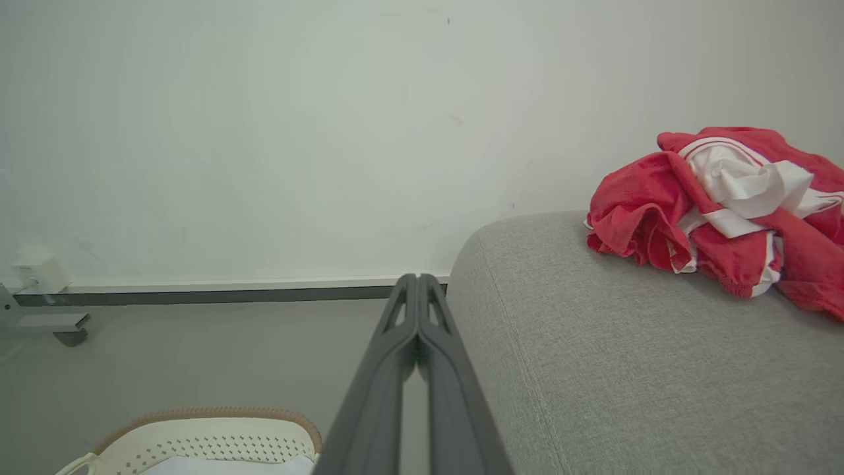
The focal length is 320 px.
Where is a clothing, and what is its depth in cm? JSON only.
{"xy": [719, 208], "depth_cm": 26.3}
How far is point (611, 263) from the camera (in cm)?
32.5
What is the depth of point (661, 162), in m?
0.290
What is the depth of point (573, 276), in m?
0.323
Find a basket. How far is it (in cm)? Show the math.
Position in the image: (250, 434)
Opposite edges: (97, 446), (316, 430)
Size in pixels = sqrt((316 - 97)**2 + (446 - 430)**2) = 220 px
True size ~ 27.5 cm
Distance = focal length * true size / size in pixels = 320 * 27.5 / 220 = 40.0 cm
